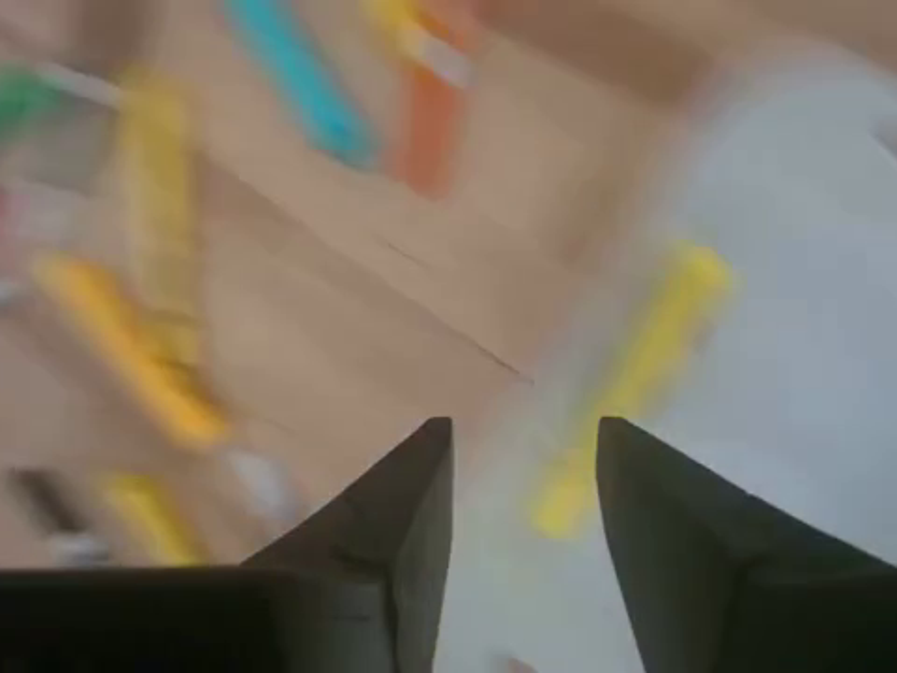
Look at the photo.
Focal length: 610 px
If you had to nudge the yellow marker located at [692, 292] into the gripper's reach, which direction, right or left, in the camera frame would you nudge it?
Answer:
Left
If the yellow marker located at [692, 292] rolls and bumps the teal marker located at [277, 38], does the teal marker located at [277, 38] get pushed right or left as the camera sees it?
Answer:
Left
If the gripper ignored the item closer to the image's bottom edge, which of the yellow marker located at [692, 292] or the teal marker located at [277, 38] would it pick?
Answer:
The teal marker
Which way should the gripper move sideways to back away from the teal marker located at [277, 38], right or left, from the camera's view?
Answer:
Right
